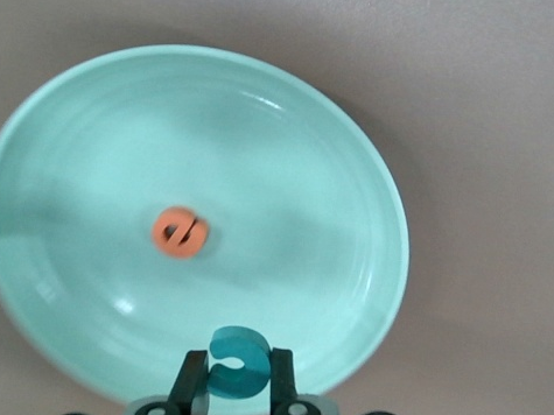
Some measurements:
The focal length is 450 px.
The spot at pixel (x=318, y=142) is at a depth of 0.201 meters.
Between the spot at pixel (x=507, y=96) and the spot at pixel (x=420, y=346), the one closer to the camera is the spot at pixel (x=507, y=96).
The spot at pixel (x=512, y=75) appears at a camera distance of 0.194 meters.
The spot at pixel (x=434, y=303) appears at a camera distance of 0.245 meters.
Measured from the camera, the spot at pixel (x=467, y=301) is 0.244 meters away.
In camera coordinates, the spot at pixel (x=30, y=104) has a depth of 0.175 meters.
